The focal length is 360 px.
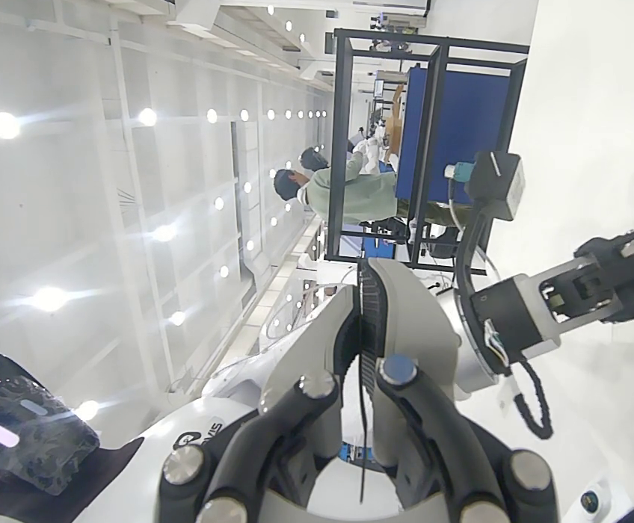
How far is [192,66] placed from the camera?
524.5 centimetres

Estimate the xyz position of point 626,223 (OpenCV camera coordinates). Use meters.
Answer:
(0.314, -0.039, 0.333)

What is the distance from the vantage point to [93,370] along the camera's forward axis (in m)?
3.93

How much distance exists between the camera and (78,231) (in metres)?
3.73

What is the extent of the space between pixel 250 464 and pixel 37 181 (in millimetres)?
4172

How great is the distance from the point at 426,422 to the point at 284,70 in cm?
746.8

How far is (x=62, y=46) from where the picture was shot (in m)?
3.46

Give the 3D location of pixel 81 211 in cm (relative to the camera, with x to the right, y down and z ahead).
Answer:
(-236.5, -50.1, 375.1)

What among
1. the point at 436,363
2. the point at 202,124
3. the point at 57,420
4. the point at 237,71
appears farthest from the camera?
the point at 237,71

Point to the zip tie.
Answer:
(364, 452)

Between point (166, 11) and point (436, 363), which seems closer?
point (436, 363)

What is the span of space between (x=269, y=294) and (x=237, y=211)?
1.60 meters

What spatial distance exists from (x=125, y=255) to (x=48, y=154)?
4.171 ft

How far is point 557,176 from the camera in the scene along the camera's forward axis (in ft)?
1.59

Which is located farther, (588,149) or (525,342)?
(588,149)

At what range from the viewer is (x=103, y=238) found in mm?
3990

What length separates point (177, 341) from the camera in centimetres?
512.6

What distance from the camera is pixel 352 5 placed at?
16.953ft
